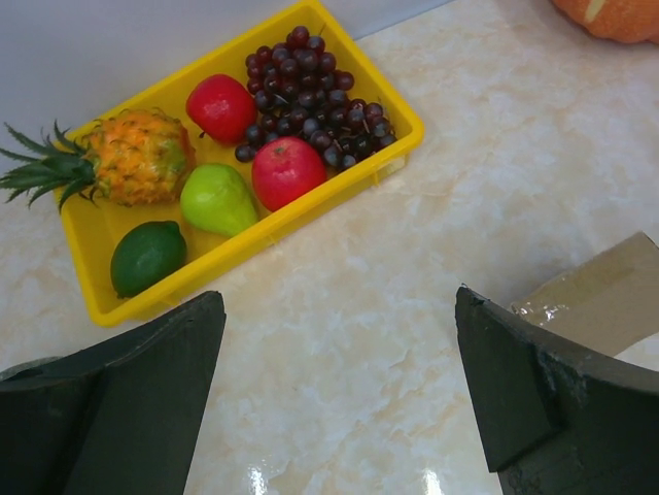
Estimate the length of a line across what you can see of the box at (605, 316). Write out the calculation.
True span ≈ 5.9 cm
Edges: (578, 267), (623, 349)
Span in pixels = √((623 - 578)² + (349 - 267)²) = 94 px
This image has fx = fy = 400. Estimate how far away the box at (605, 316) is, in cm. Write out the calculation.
Depth = focal length × true span / span in pixels = 400 × 5.9 / 94 = 25.1 cm
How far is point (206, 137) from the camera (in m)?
0.49
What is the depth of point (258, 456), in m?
0.37
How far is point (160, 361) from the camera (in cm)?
9.7
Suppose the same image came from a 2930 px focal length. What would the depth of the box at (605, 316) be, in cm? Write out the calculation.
Depth = focal length × true span / span in pixels = 2930 × 5.9 / 94 = 183.9 cm
